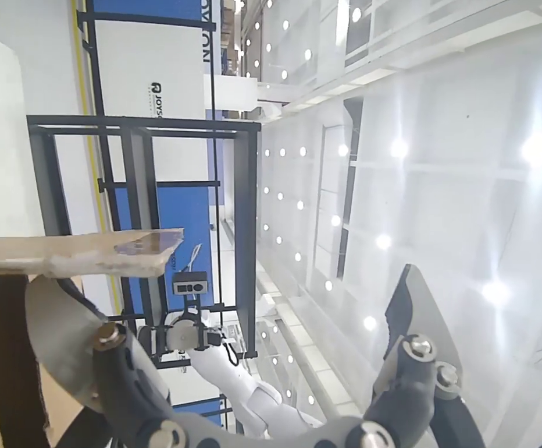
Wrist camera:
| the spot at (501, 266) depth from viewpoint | 3458 mm |
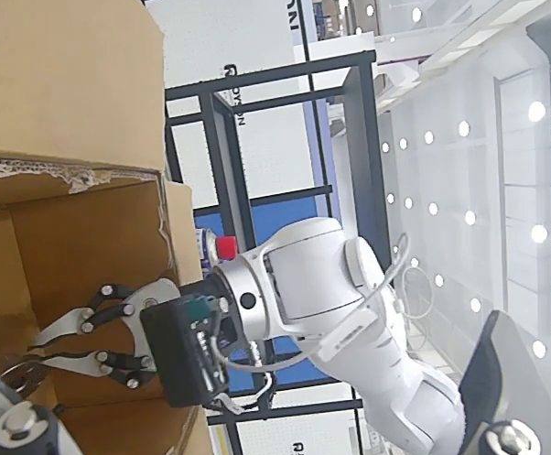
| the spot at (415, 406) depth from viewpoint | 440 mm |
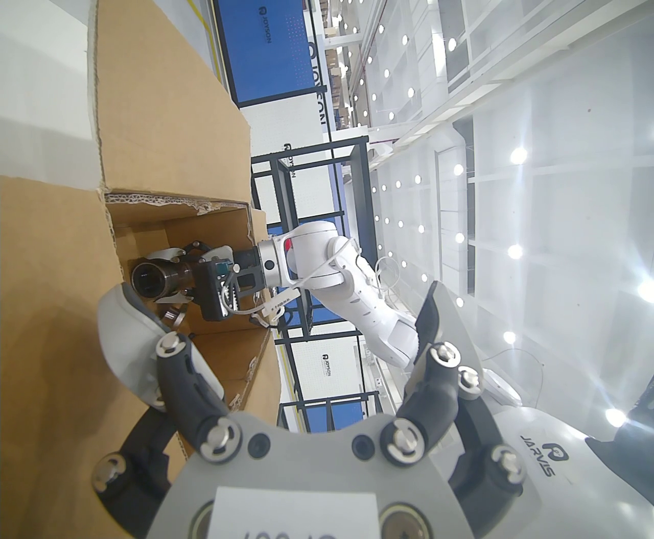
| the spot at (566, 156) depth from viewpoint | 3240 mm |
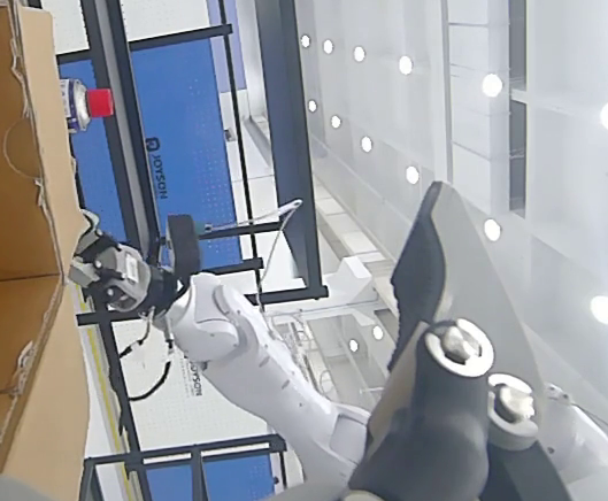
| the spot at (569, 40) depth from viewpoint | 4892 mm |
